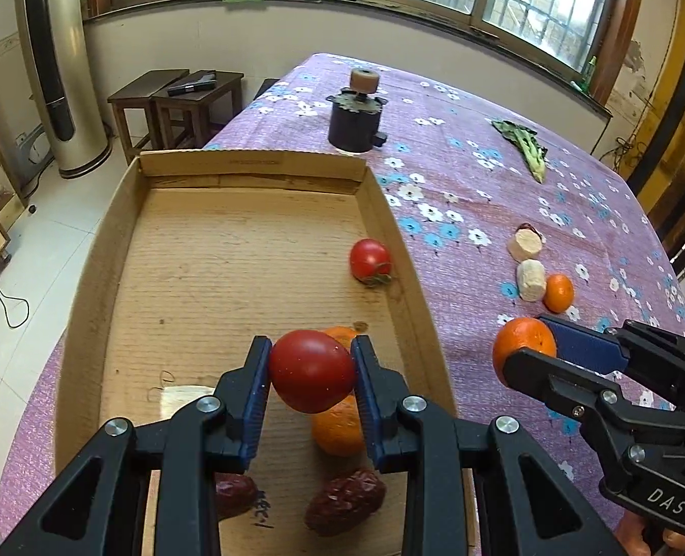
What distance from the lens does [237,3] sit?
2.910 feet

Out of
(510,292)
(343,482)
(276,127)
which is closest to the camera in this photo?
(343,482)

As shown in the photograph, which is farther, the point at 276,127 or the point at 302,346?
the point at 276,127

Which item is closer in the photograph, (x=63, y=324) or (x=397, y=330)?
(x=397, y=330)

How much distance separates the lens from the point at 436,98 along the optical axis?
20.33 inches

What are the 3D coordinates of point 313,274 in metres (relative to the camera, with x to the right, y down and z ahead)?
(-0.020, -0.002, 0.222)

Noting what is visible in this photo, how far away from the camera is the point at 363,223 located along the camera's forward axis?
0.874ft

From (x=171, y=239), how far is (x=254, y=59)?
1320mm

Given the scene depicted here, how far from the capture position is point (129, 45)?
997mm

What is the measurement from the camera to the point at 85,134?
1.137 metres

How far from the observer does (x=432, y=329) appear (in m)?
0.181

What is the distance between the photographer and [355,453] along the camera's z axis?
0.477 feet

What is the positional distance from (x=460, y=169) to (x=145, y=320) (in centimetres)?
37.5

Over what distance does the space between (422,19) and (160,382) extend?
54.06 inches

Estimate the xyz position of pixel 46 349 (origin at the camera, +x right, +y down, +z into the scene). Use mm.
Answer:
(-1064, 283, 736)

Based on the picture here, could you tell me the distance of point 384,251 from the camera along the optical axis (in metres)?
0.218

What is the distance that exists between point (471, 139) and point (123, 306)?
502mm

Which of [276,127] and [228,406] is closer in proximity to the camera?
[228,406]

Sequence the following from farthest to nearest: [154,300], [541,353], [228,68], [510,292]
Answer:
1. [228,68]
2. [510,292]
3. [154,300]
4. [541,353]

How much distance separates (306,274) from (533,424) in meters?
0.211

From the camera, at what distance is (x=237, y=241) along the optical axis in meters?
0.223

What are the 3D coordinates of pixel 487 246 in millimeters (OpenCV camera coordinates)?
(145, -30, 287)

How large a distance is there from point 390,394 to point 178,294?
15.9cm
